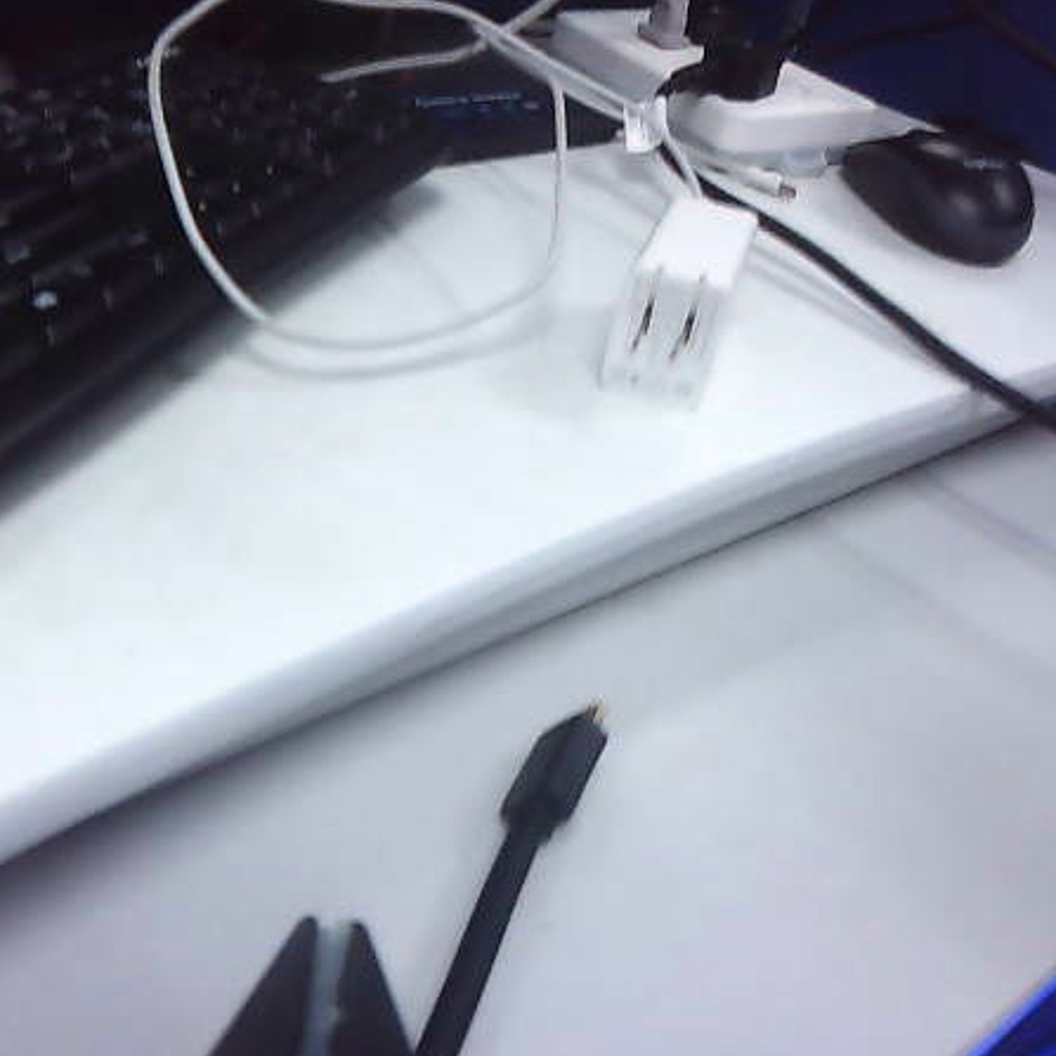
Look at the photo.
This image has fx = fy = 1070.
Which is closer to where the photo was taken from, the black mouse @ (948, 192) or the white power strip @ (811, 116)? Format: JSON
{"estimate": "black mouse"}
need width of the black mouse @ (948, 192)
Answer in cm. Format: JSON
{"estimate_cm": 4.7}
